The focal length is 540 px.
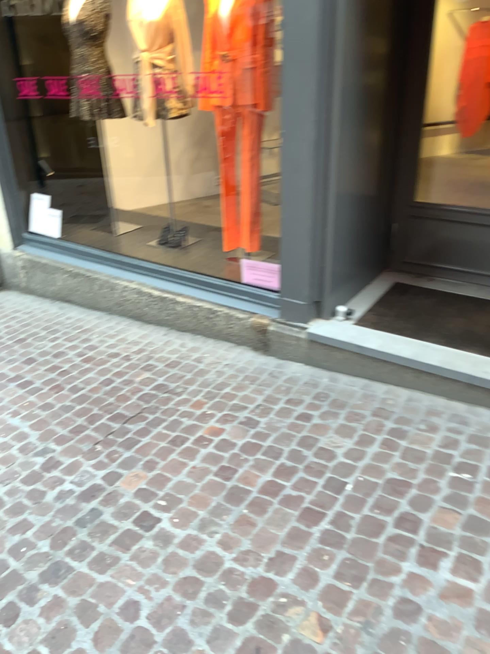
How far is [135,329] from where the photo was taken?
371 centimetres

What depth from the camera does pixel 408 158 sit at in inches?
133

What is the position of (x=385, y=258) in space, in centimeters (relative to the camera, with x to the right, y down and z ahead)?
(96, -42, 367)

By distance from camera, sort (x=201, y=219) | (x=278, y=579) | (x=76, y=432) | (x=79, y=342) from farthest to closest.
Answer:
(x=201, y=219), (x=79, y=342), (x=76, y=432), (x=278, y=579)

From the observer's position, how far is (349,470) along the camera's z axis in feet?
7.37

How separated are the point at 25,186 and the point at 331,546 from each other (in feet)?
12.4

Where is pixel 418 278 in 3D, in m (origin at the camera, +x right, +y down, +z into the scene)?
(1.14, -0.27, 3.52)

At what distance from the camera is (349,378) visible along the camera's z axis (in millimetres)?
2854

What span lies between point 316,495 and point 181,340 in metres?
1.62

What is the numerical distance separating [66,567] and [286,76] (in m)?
2.25

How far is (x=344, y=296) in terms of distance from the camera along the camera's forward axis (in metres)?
3.25

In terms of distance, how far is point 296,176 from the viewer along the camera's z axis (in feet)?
8.79

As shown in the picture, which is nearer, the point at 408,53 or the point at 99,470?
the point at 99,470

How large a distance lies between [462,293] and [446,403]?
972 millimetres

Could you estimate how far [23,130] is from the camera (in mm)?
4379

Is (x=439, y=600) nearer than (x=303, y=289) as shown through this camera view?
Yes

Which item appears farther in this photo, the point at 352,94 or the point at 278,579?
the point at 352,94

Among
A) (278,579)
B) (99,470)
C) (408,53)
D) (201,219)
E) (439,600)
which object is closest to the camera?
(439,600)

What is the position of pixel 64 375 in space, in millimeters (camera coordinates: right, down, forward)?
(-1069, 330, 3205)

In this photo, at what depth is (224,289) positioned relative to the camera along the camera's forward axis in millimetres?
3357

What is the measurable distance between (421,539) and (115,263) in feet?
9.26

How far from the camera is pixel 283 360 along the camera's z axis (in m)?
3.09

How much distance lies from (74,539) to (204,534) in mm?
496
